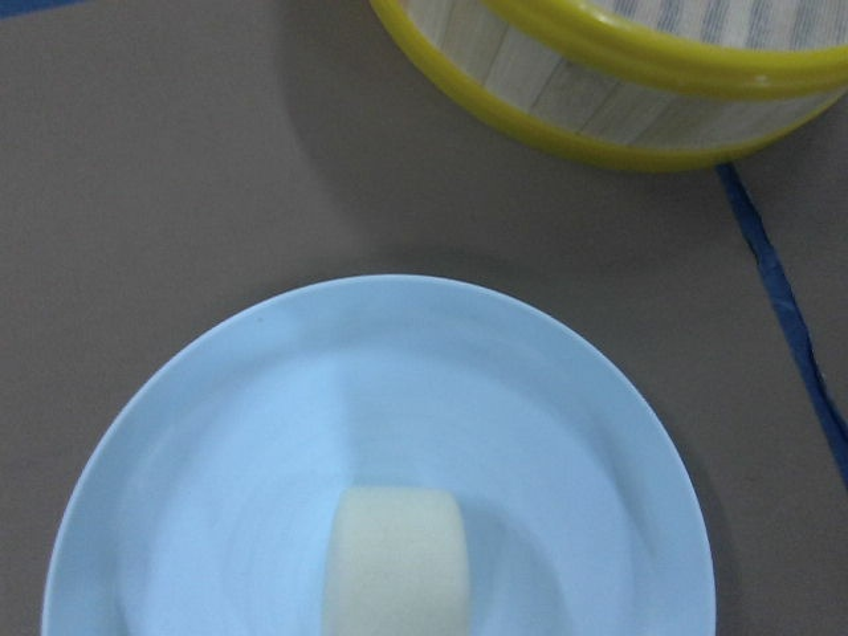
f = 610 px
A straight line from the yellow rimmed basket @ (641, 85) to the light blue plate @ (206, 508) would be eighteen centimetres long.
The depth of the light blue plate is eighteen centimetres.
